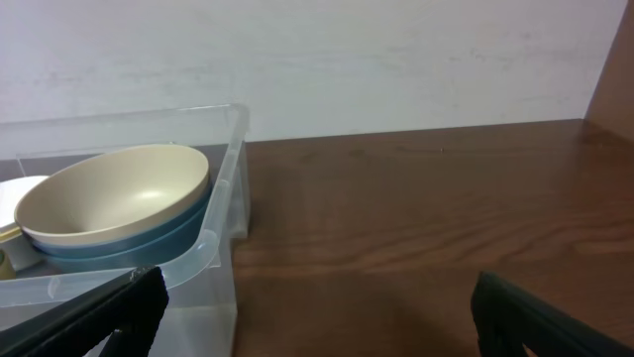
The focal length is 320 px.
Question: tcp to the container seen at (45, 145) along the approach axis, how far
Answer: 29.2 cm

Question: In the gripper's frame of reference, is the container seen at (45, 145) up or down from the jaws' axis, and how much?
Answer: 5.4 cm down

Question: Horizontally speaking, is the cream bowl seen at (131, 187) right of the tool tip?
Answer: No

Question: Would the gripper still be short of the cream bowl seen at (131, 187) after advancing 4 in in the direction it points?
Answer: Yes

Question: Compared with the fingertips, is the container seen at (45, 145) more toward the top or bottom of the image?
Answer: Top

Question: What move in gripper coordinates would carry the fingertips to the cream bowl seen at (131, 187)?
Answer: 21.0 cm to the left, then 9.1 cm down, then 25.3 cm forward

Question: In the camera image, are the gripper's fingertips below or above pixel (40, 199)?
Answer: Below

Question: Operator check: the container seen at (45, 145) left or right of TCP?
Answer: Left

